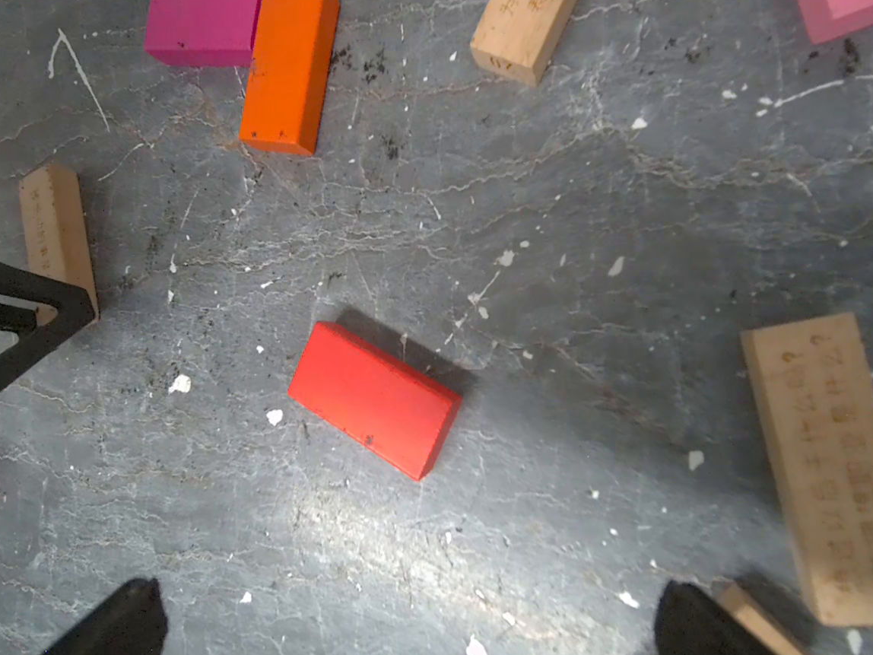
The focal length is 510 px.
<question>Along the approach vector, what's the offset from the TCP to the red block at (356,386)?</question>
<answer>About 9.3 cm, forward only.</answer>
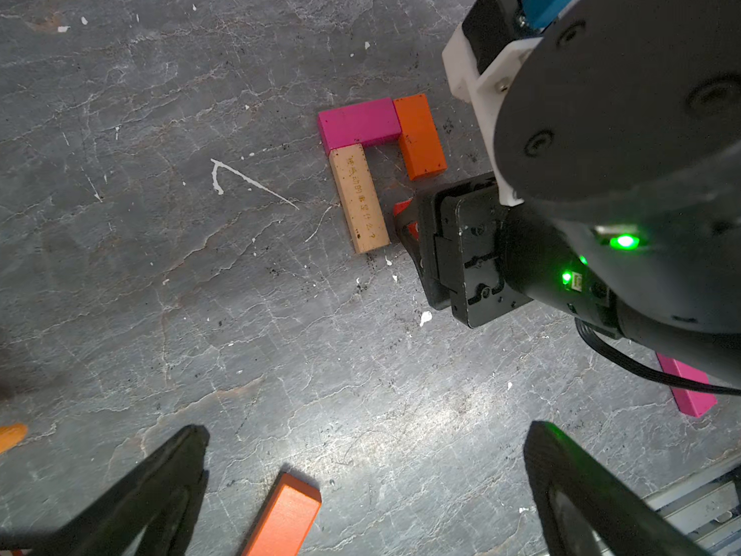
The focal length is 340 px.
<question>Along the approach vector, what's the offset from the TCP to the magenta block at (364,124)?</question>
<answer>About 21.0 cm, forward only.</answer>
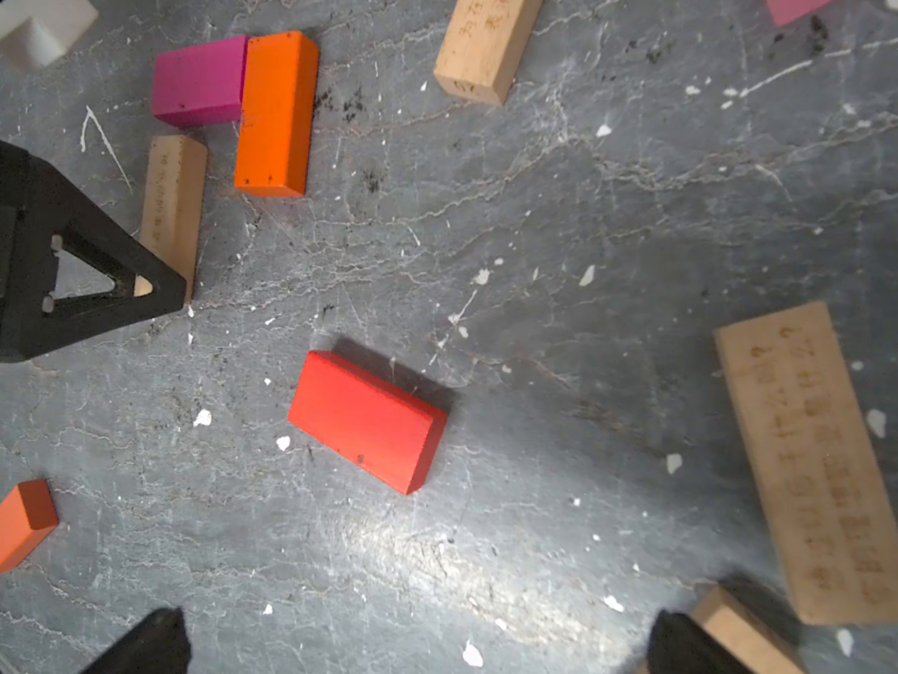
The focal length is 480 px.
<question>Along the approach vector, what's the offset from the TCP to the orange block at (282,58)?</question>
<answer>About 16.9 cm, forward only.</answer>
